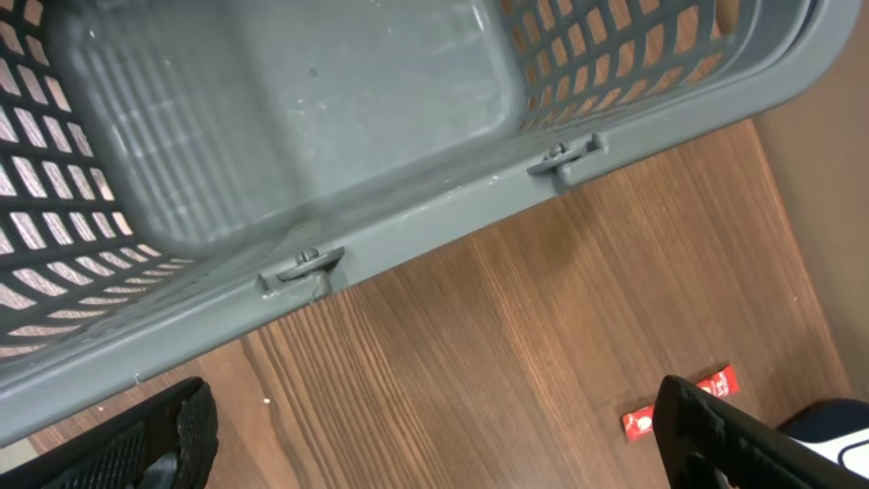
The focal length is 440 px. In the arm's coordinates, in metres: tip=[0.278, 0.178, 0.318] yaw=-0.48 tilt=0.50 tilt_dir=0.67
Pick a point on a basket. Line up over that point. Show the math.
Basket: pixel (258, 144)
Where the gripper would land: (359, 278)
Offset right in the picture ~ -0.088 m
Offset up in the picture ~ 0.118 m
Picture right, in the arm's axes = (cos(yaw), sin(yaw)) = (cos(-0.48), sin(-0.48)) = (0.887, -0.462)
Picture up, in the arm's axes = (-sin(yaw), cos(yaw)) = (0.462, 0.887)
Move = offset right * picture right + offset up * picture up = -0.088 * (0.887, -0.462) + 0.118 * (0.462, 0.887) = (-0.024, 0.145) m
Target = tip + move = (0.278, 0.178) + (-0.024, 0.145) = (0.254, 0.323) m
Length of the move = sqrt((-0.024)**2 + 0.145**2) = 0.147 m
Lined up already (within 0.02 m)? 0.147 >= 0.02, so no
